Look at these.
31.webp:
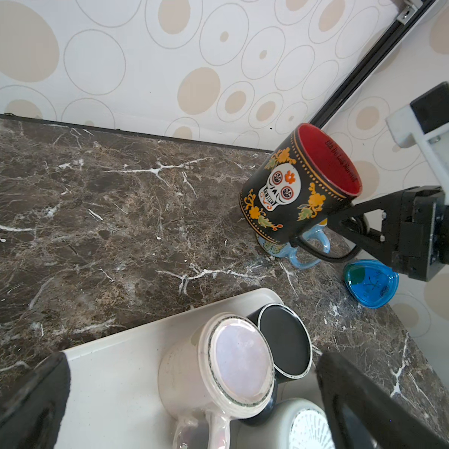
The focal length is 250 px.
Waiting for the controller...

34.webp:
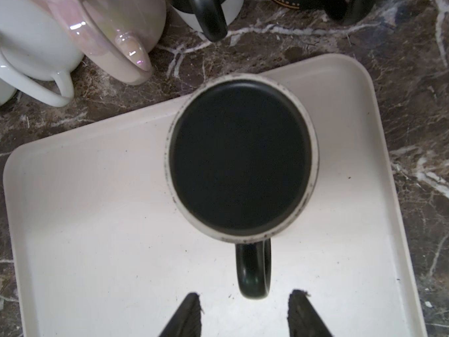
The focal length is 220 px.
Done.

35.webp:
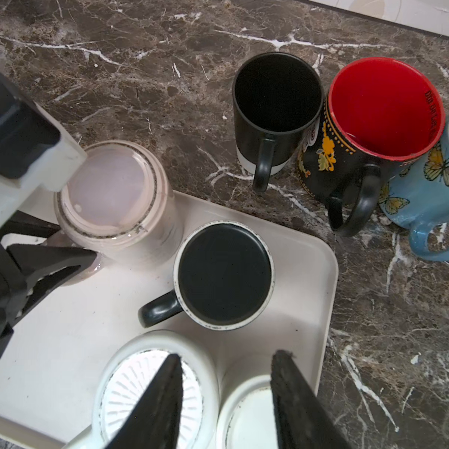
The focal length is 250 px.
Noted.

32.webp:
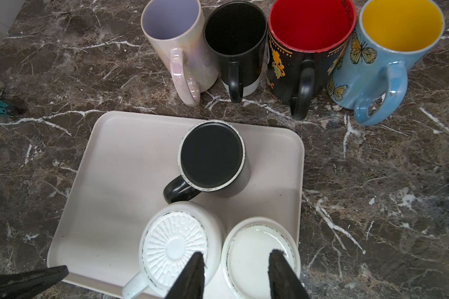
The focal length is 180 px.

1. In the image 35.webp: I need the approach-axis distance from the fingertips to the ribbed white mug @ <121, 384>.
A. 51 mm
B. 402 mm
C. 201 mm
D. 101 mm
A.
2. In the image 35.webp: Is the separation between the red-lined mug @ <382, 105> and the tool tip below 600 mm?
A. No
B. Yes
B.
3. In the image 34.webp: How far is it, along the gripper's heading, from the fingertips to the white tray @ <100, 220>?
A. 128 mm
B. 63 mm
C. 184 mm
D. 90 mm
A.
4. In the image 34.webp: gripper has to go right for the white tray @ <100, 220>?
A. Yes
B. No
B.
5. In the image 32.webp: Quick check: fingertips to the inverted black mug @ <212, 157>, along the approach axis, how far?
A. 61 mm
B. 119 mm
B.
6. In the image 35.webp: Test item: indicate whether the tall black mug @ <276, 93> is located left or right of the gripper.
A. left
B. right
B.
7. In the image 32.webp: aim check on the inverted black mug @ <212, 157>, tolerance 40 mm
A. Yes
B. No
A.
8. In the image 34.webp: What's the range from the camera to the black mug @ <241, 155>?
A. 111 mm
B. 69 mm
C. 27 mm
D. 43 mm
A.
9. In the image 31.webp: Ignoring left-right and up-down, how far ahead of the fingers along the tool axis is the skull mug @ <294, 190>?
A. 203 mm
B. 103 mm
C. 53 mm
A.
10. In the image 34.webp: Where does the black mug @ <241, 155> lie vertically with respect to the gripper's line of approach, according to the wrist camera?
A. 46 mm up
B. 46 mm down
A.
